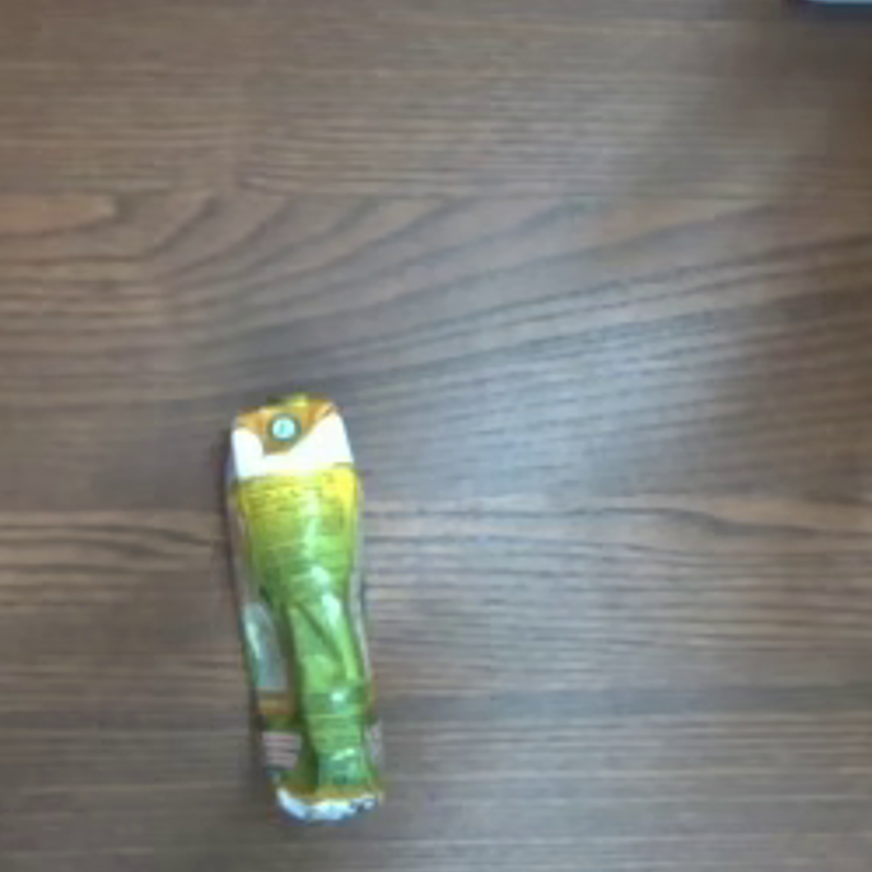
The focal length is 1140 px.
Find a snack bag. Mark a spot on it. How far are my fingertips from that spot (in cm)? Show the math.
Where the fingertips would meet: pixel (483, 742), depth ≈ 9.5 cm
Snack bag: pixel (292, 474), depth ≈ 37.8 cm
Ahead = object depth - fingertip depth = 37.8 - 9.5 = 28.3 cm
Right of the fingertips ≈ -6.6 cm
Down from the fingertips ≈ 1.1 cm
Straight-line distance = sqrt(ahead^2 + right^2 + down^2) = sqrt(28.3^2 + (-6.6)^2 + 1.1^2) = 29.1 cm
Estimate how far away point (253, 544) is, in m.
0.377
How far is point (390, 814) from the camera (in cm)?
41.4
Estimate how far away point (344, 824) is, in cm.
41.2
